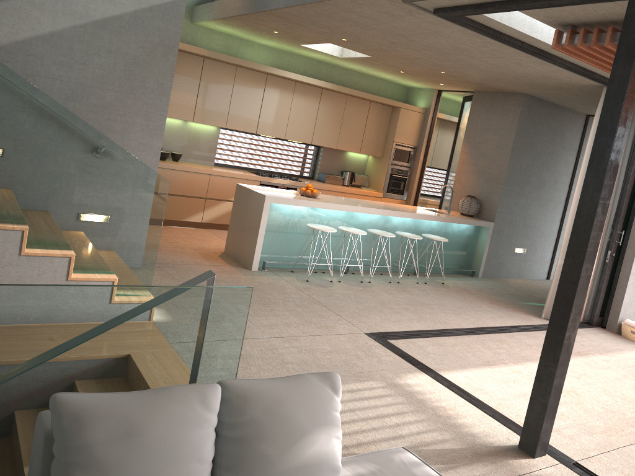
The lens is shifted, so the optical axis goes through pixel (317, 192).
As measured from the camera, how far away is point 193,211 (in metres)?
8.03

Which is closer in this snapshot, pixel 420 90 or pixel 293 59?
pixel 293 59

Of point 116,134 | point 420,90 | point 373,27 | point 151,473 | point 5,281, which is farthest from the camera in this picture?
point 420,90

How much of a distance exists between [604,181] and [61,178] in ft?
11.6

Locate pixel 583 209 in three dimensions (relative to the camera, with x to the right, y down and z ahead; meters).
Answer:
(1.60, 0.11, 3.29)

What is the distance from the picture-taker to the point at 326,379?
1.91m

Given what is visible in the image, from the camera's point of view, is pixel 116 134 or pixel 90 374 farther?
pixel 116 134

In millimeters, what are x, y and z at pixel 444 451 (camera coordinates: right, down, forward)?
(756, 1539, 3249)

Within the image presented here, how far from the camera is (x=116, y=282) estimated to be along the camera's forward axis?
412 cm

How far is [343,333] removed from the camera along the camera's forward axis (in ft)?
16.1

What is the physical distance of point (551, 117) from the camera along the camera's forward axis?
8.90m

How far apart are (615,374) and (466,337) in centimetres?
145

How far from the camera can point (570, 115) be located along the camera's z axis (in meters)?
9.16

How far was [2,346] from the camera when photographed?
1.88 m

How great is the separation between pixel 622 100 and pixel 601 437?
94.6 inches

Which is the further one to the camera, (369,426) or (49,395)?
(369,426)

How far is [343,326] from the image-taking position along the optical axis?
16.7 feet

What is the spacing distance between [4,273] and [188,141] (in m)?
4.93

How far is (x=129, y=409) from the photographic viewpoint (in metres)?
1.49

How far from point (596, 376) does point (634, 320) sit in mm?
2484

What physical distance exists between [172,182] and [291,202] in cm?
218

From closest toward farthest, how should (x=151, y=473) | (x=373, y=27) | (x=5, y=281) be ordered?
1. (x=151, y=473)
2. (x=5, y=281)
3. (x=373, y=27)

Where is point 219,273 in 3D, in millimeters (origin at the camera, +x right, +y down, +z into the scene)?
(-1071, 896, 6012)
